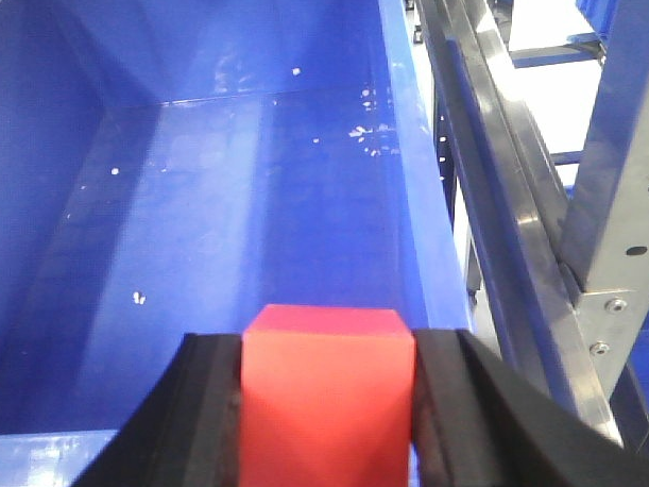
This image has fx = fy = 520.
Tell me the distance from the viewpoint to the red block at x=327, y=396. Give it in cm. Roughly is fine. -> 10 centimetres.
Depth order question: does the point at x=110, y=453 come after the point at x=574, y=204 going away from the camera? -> No.
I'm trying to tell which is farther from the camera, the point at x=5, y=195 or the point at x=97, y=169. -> The point at x=97, y=169.
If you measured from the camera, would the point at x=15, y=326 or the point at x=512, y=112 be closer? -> The point at x=15, y=326.
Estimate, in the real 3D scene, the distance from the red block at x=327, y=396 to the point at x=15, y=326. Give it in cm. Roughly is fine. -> 41 centimetres.
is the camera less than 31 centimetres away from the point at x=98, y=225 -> No.
